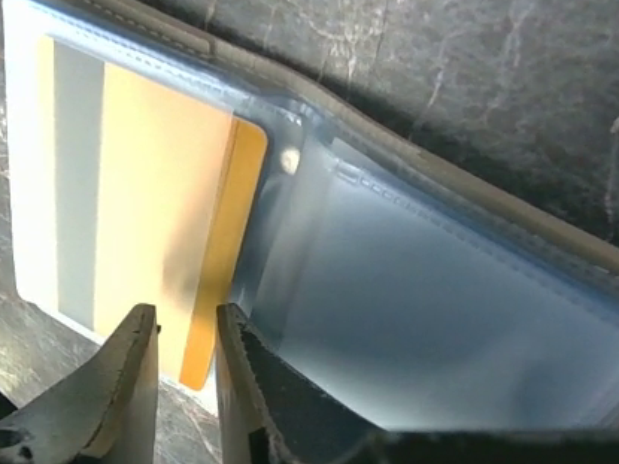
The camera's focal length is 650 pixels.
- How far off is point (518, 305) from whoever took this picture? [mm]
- 107 mm.
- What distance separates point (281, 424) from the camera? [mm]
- 79 mm.
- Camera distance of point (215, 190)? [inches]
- 5.0 in.
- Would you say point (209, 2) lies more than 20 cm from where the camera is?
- No.
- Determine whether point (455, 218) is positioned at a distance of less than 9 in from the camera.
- Yes.
